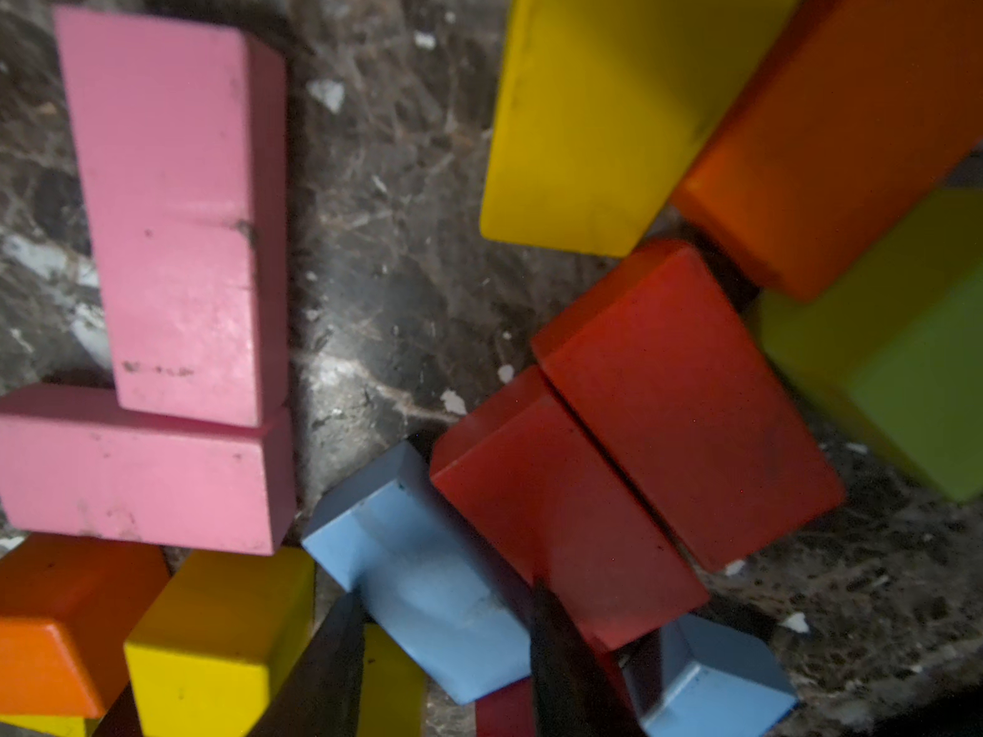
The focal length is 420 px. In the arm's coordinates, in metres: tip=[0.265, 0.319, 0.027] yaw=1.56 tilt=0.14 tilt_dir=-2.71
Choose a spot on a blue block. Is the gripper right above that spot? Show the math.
Blue block: pixel (416, 559)
Where the gripper would land: (442, 609)
Gap right in the picture ≈ -0.005 m
Gap up in the picture ≈ 0.013 m
Picture right, in the arm's axes = (cos(yaw), sin(yaw)) = (cos(1.56), sin(1.56)) = (0.011, 1.000)
Picture up, in the arm's axes = (-sin(yaw), cos(yaw)) = (-1.000, 0.011)
Move = gap right × picture right + gap up × picture up = -0.005 × (0.011, 1.000) + 0.013 × (-1.000, 0.011) = (-0.013, -0.005) m
Goal = tip + move = (0.265, 0.319) + (-0.013, -0.005) = (0.252, 0.314) m
Distance to move = √((-0.013)² + (-0.005)²) = 0.014 m
Lined up (within 0.02 m)? 0.014 < 0.02, so yes
